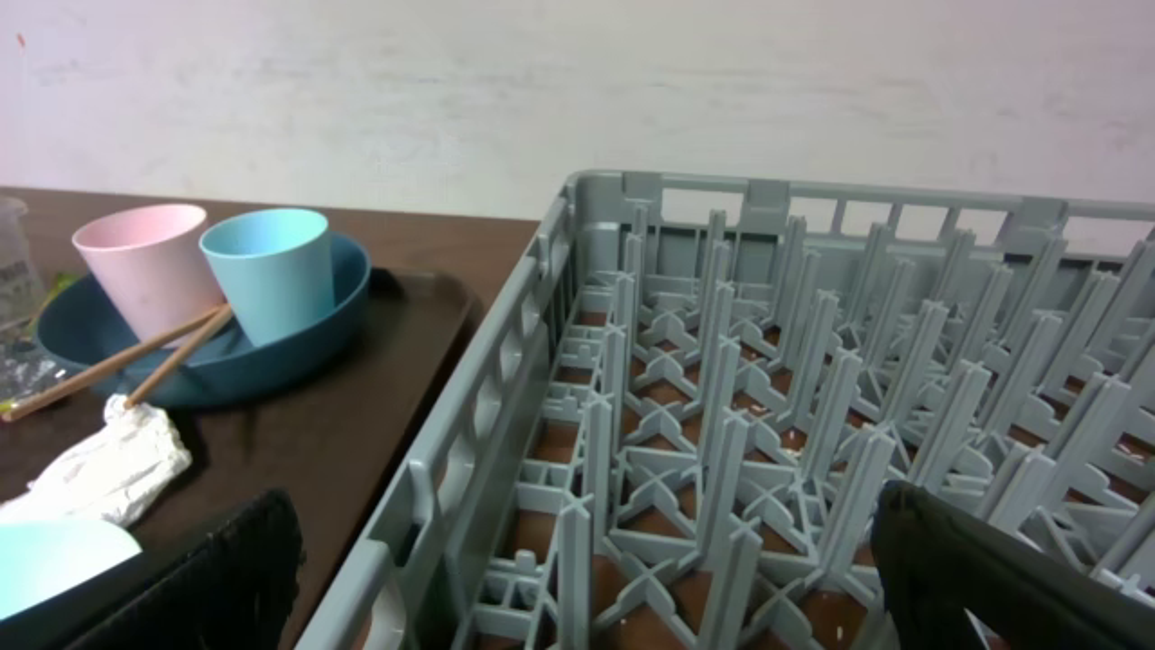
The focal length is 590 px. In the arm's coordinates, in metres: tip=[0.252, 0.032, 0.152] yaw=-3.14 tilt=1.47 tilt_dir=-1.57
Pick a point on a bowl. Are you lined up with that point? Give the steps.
Bowl: at (235, 371)
Going straight down, the gripper lands: below the image
Offset right in the image ≈ -0.199 m
Offset up in the image ≈ 0.211 m
Image right, in the arm's axes = (cos(yaw), sin(yaw)) = (cos(-3.14), sin(-3.14)) = (-1.000, -0.002)
Image up, in the arm's axes = (-sin(yaw), cos(yaw)) = (0.002, -1.000)
Move = offset right × image right + offset up × image up = -0.199 × (-1.000, -0.002) + 0.211 × (0.002, -1.000) = (0.199, -0.211) m
Goal = tip + move = (0.252, 0.032) + (0.199, -0.211) = (0.451, -0.179) m
Distance to move = √(0.199² + (-0.211)²) = 0.290 m
Lined up (within 0.02 m)? 0.290 ≥ 0.02, so no
